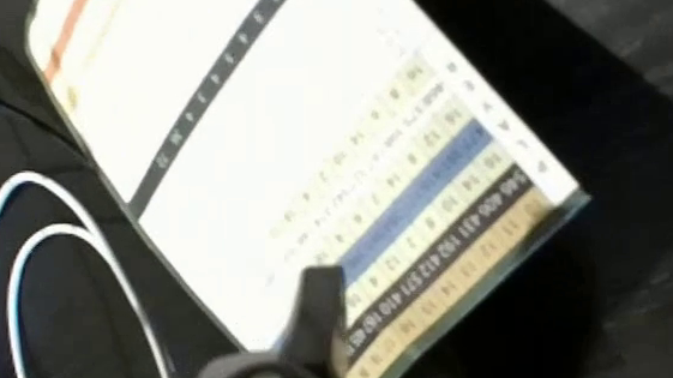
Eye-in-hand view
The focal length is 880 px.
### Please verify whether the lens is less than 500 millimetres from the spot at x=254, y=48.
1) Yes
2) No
1

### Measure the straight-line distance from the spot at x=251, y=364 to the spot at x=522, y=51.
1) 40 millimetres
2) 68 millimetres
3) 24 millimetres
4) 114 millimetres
4

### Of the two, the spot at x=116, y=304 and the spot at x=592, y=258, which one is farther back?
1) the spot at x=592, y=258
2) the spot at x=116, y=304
2

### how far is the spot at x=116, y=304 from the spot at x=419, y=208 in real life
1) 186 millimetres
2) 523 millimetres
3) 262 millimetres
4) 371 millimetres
1

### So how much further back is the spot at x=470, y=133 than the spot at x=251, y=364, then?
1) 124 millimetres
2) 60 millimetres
2

